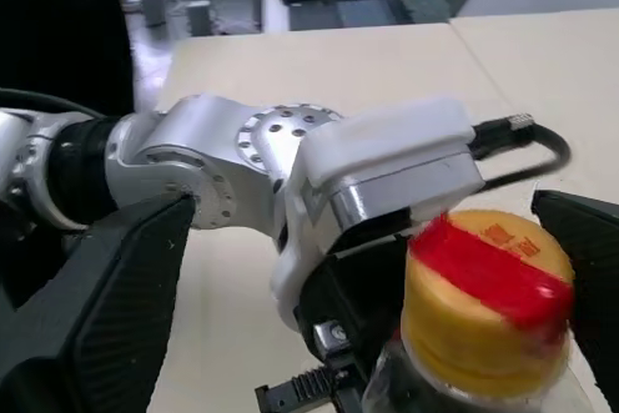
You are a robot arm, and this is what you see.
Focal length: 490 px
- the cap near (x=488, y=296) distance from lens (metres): 0.082
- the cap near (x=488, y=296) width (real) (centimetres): 2.7
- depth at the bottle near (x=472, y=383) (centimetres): 8.5
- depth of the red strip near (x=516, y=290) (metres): 0.083
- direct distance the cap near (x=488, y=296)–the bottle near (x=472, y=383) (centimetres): 1.7
